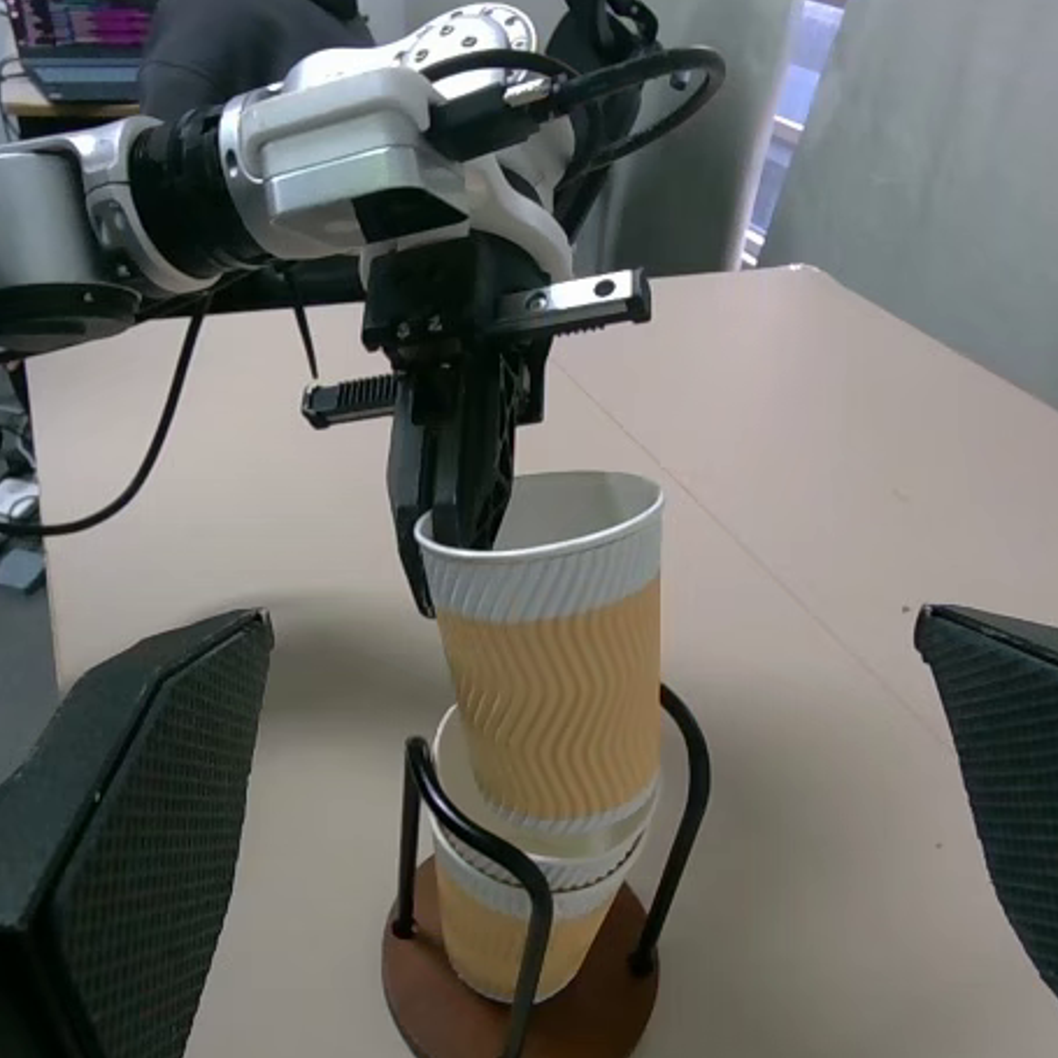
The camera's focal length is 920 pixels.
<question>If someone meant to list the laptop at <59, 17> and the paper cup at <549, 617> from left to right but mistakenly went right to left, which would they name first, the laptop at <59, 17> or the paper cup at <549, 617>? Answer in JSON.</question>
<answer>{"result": "the paper cup"}</answer>
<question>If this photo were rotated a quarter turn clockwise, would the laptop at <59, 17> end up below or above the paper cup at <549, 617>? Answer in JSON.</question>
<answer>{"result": "above"}</answer>
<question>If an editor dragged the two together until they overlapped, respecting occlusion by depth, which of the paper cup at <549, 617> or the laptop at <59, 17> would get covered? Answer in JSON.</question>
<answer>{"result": "the laptop"}</answer>
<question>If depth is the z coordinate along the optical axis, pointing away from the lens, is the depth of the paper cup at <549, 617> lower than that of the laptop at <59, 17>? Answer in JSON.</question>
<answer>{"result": "yes"}</answer>
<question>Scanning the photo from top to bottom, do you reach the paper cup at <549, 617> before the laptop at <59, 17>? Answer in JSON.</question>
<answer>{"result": "no"}</answer>
